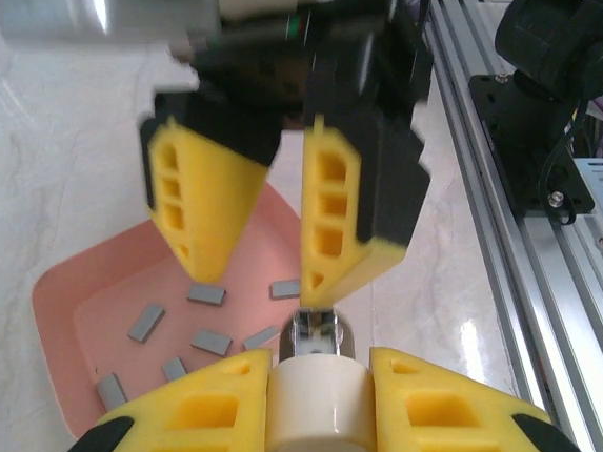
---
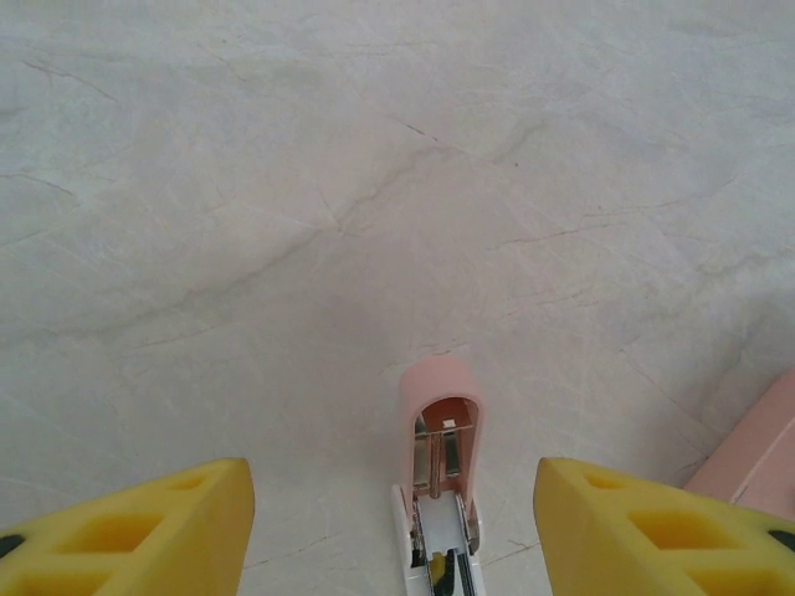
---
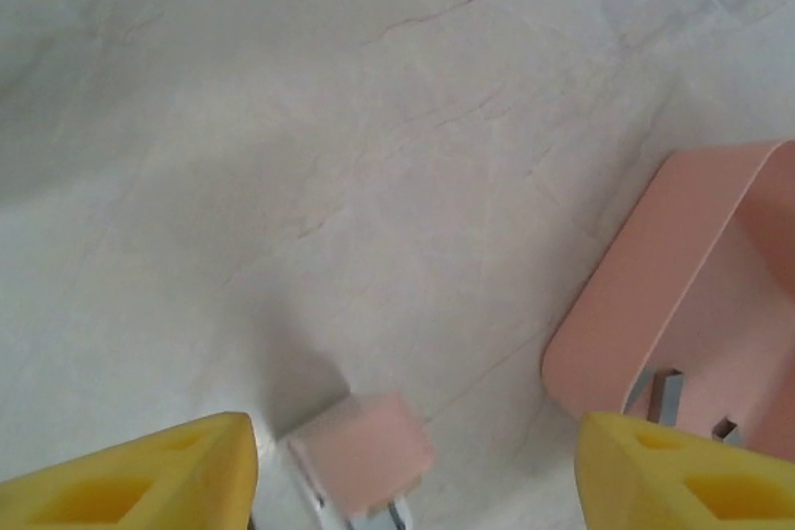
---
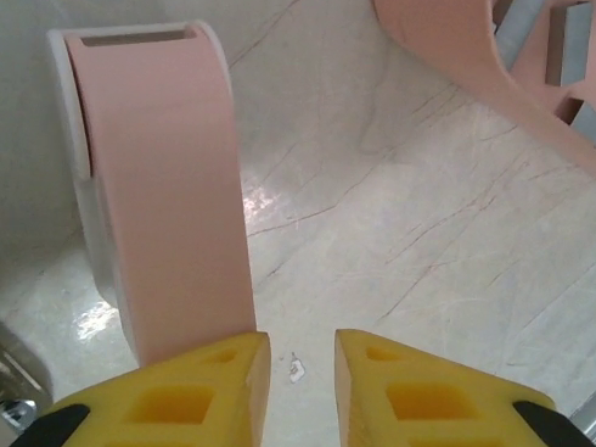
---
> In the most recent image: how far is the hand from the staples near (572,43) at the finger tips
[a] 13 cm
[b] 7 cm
a
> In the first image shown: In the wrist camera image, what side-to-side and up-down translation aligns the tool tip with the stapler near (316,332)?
left by 0 cm; up by 1 cm
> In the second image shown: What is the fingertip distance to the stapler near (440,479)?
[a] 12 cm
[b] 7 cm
b
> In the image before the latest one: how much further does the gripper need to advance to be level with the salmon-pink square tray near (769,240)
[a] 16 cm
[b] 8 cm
a
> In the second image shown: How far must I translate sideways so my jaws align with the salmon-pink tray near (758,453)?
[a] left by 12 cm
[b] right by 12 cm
b
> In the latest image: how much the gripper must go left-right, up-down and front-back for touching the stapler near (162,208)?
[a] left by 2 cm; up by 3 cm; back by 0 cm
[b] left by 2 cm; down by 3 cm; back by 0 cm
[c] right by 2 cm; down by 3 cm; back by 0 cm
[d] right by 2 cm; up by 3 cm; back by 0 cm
a
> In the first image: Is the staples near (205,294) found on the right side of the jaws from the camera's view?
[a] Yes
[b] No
b
